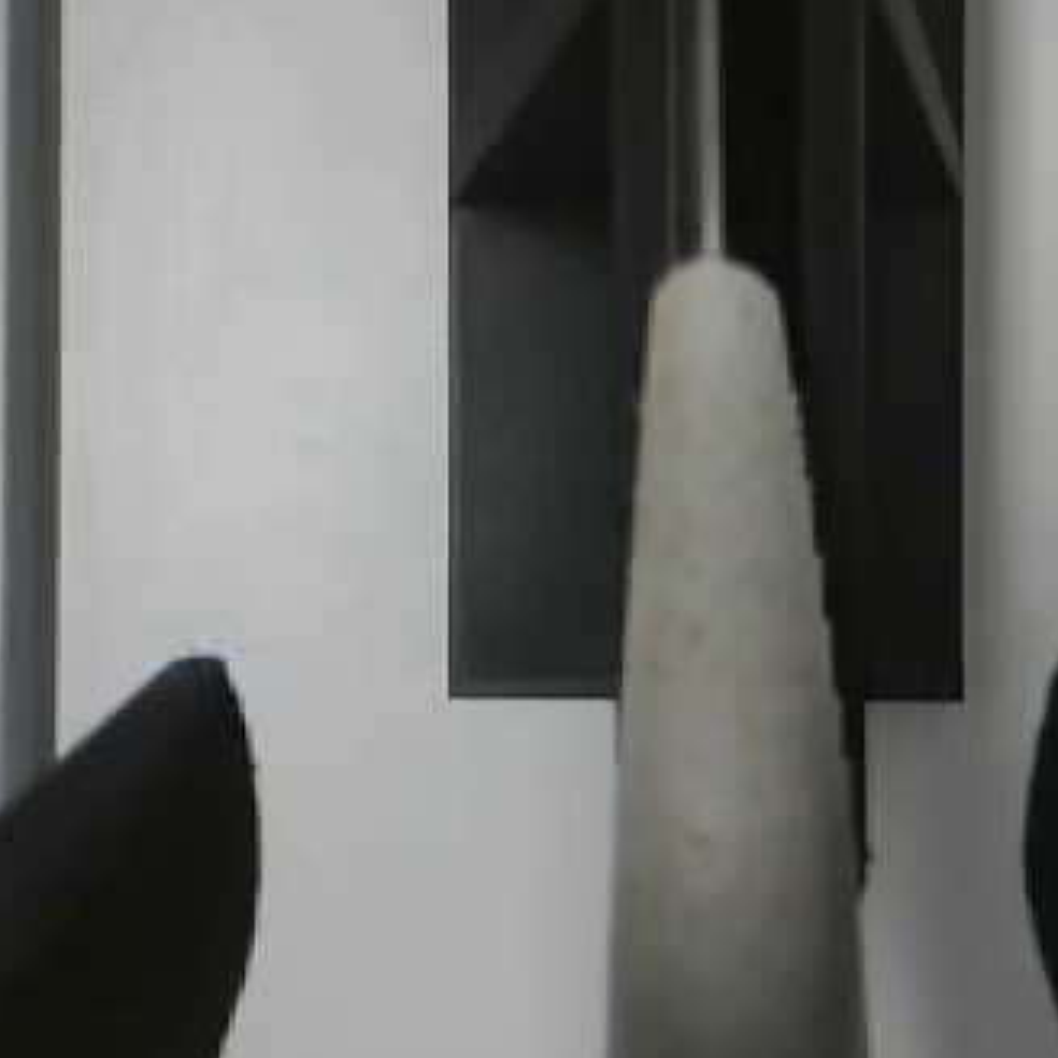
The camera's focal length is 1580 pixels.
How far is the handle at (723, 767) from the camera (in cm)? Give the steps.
Real span ≈ 1.6 cm
Edges: (617, 767), (849, 767)
Span in pixels = 849 - 617 = 232 px
Depth = focal length × real span / span in pixels = 1580 × 1.6 / 232 = 10.9 cm
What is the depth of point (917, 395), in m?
0.235
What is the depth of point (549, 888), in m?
0.241
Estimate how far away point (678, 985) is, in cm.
10.0
